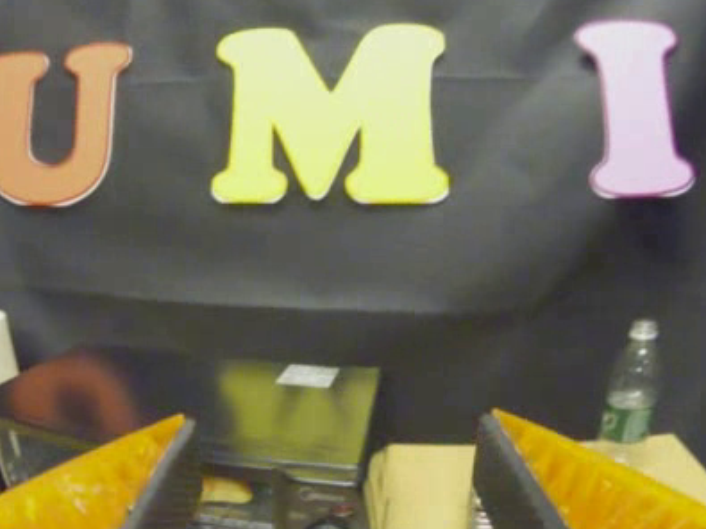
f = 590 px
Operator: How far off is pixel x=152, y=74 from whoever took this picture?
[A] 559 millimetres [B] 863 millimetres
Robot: [B]
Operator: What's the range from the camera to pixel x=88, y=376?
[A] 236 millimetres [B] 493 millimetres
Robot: [B]
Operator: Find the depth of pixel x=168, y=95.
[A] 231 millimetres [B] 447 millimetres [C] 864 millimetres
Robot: [C]
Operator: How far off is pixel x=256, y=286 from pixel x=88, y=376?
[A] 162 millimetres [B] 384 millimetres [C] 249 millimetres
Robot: [B]
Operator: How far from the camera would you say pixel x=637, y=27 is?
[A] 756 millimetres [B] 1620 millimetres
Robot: [A]
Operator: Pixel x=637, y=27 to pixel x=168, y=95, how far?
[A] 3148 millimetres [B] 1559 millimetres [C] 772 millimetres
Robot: [C]
